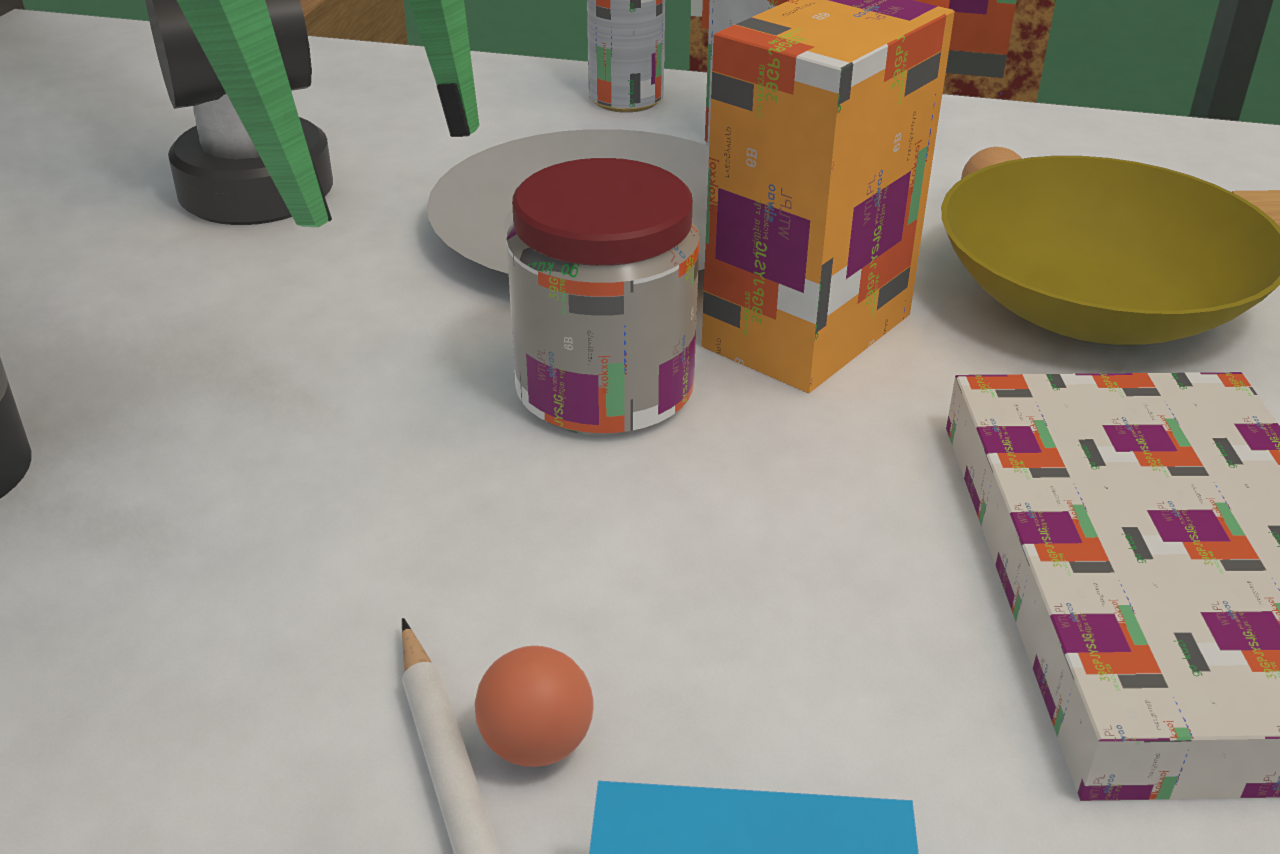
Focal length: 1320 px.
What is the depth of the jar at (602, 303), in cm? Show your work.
Real span ~ 12.7 cm
Endpoints: (602, 158), (602, 435)
Span in the image = 435 - 158 = 277 px
Distance from the camera = focal length * real span / span in the image = 1320 * 12.7 / 277 = 60.5 cm
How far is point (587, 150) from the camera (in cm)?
83.4
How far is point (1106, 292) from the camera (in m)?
0.71
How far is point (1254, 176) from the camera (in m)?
0.84
